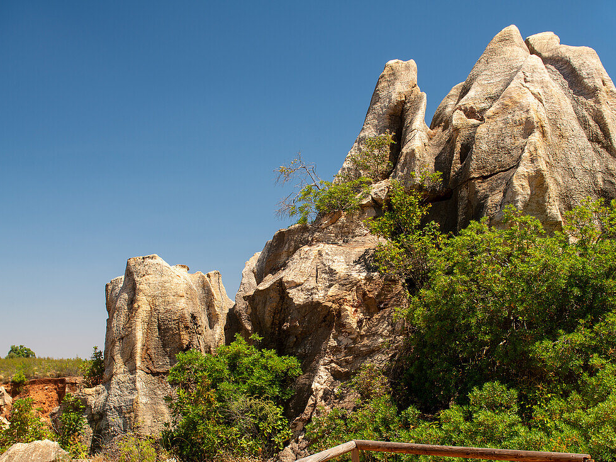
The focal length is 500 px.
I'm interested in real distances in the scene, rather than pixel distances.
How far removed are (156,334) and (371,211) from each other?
6552 mm

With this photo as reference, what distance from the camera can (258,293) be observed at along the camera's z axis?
42.5 ft

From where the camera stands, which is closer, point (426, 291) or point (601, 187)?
point (426, 291)

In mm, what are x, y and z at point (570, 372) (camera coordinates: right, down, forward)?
(3896, 2099, 7285)

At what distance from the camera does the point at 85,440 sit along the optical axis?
12386 millimetres

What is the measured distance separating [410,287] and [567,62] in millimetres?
7952

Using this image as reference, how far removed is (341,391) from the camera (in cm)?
994

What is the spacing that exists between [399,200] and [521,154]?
3.00m

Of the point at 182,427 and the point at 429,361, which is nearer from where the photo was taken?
the point at 429,361

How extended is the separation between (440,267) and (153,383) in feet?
26.0

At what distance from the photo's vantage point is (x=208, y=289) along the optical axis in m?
19.0

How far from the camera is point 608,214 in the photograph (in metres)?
8.90

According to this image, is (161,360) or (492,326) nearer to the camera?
(492,326)

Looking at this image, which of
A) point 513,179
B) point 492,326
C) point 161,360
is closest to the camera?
point 492,326

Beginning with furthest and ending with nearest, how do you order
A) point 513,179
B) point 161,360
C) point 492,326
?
point 161,360, point 513,179, point 492,326

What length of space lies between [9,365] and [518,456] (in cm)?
3700

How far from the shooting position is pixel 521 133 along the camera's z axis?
10.9m

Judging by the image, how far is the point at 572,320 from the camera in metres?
7.56

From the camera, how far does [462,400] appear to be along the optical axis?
793 centimetres

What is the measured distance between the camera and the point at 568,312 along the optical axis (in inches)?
303

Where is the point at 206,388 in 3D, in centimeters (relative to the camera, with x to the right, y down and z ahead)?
(-218, 338, 1080)

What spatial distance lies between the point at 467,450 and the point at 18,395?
22997 millimetres

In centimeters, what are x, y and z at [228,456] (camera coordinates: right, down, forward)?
(-159, 449, 997)
